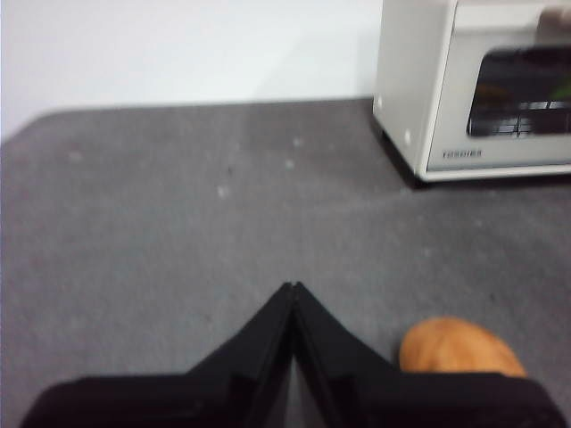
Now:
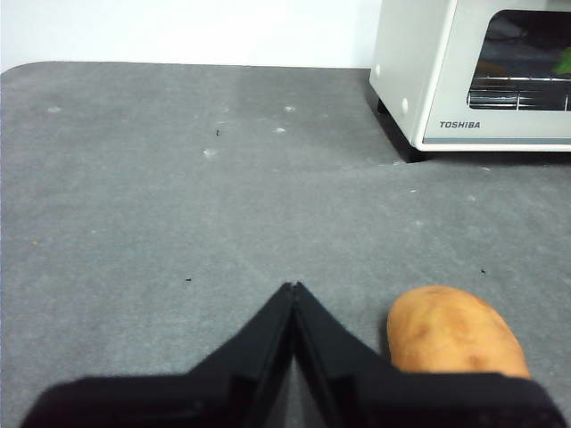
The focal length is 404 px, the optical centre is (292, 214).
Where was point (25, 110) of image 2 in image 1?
[49, 158]
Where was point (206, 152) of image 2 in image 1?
[219, 190]
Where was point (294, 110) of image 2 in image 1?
[302, 143]
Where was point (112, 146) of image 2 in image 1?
[131, 189]
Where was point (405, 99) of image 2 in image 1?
[407, 130]
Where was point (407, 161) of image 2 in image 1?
[413, 190]
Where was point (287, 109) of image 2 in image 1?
[296, 143]
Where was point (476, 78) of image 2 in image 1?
[475, 107]
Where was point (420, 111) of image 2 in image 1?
[422, 142]
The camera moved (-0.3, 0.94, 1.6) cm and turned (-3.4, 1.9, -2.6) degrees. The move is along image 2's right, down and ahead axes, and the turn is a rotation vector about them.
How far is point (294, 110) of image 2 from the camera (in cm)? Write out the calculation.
Match in image 1: (302, 143)
Lens distortion: small
With the camera's turn undone = (302, 143) rotated by (3.4, -1.9, 2.6) degrees = (292, 118)
Parallax in y = 118 - 110 = 8 px, too small to triangulate
Depth by eye ≈ 55.8 cm
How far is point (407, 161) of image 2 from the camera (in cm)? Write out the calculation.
Match in image 1: (413, 190)
Lens distortion: small
With the camera's turn undone = (413, 190) rotated by (3.4, -1.9, 2.6) degrees = (401, 171)
Parallax in y = 171 - 161 = 10 px
Pixels from centre = 171 - 214 = -43 px
Depth = (focal length × move down - pixels from centre × move ahead) / parallax = (404 × 0.94 - (-43) × 1.6) / 10 = (379.76 - (-68.8)) / 10 = 448.56 / 10 = 44.9 cm
